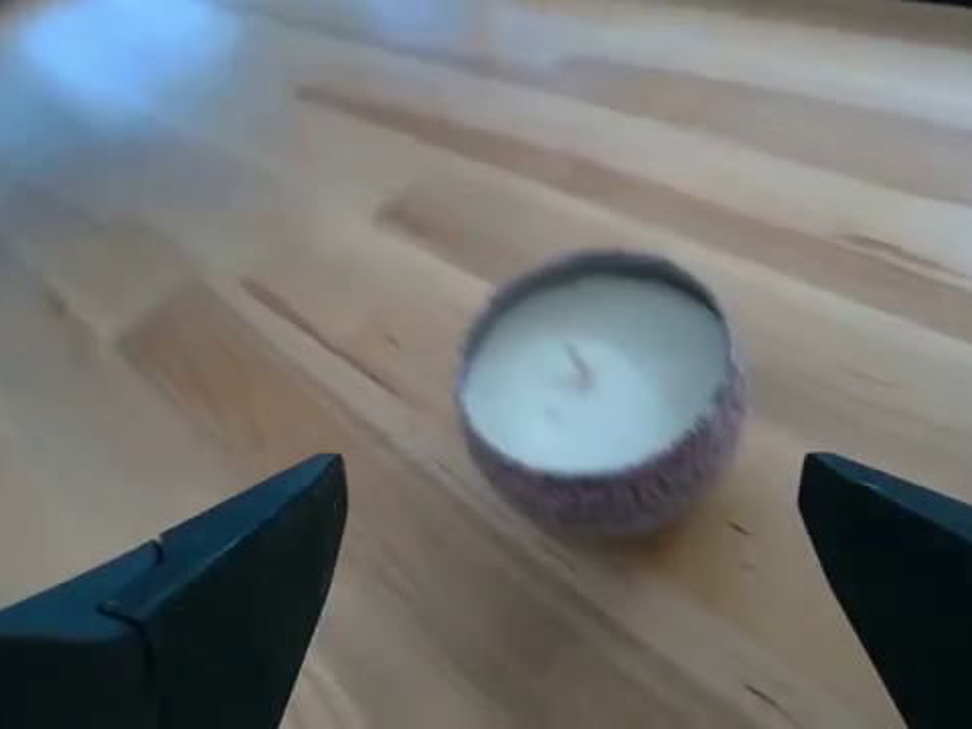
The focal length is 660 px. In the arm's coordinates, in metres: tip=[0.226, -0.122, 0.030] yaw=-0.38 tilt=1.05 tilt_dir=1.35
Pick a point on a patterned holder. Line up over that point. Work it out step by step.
Patterned holder: at (618, 503)
Where the gripper would land: (630, 577)
Gap right in the picture ≈ 0.001 m
Gap up in the picture ≈ 0.005 m
Picture right, in the arm's axes = (cos(yaw), sin(yaw)) = (cos(-0.38), sin(-0.38)) = (0.929, -0.371)
Picture up, in the arm's axes = (-sin(yaw), cos(yaw)) = (0.371, 0.929)
Move = gap right × picture right + gap up × picture up = 0.001 × (0.929, -0.371) + 0.005 × (0.371, 0.929) = (0.003, 0.004) m
Goal = tip + move = (0.226, -0.122) + (0.003, 0.004) = (0.229, -0.118) m
Distance to move = √(0.003² + 0.004²) = 0.005 m
Lined up to begin with (within 0.02 m)? 0.005 < 0.02, so yes
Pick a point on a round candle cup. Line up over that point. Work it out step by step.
Round candle cup: at (600, 373)
Where the gripper would land: (630, 577)
Gap right in the picture ≈ 0.001 m
Gap up in the picture ≈ 0.033 m
Picture right, in the arm's axes = (cos(yaw), sin(yaw)) = (cos(-0.38), sin(-0.38)) = (0.929, -0.371)
Picture up, in the arm's axes = (-sin(yaw), cos(yaw)) = (0.371, 0.929)
Move = gap right × picture right + gap up × picture up = 0.001 × (0.929, -0.371) + 0.033 × (0.371, 0.929) = (0.013, 0.030) m
Goal = tip + move = (0.226, -0.122) + (0.013, 0.030) = (0.239, -0.092) m
Distance to move = √(0.013² + 0.030²) = 0.033 m
Lined up to begin with (within 0.02 m)? 0.033 ≥ 0.02, so no
